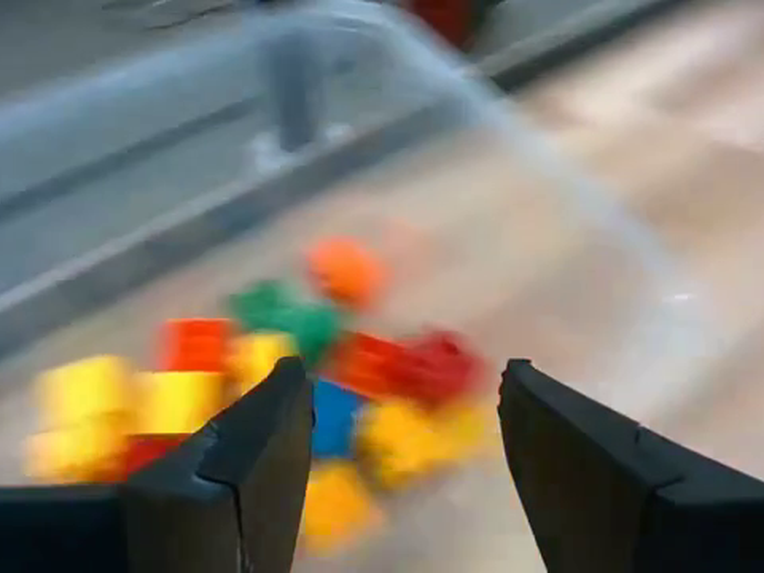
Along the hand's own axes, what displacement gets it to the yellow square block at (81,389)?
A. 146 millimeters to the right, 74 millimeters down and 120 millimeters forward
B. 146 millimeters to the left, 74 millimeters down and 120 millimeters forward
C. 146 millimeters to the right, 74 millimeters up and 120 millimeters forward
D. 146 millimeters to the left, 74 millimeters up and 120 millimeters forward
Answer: B.
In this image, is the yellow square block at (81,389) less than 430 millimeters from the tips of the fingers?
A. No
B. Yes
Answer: B.
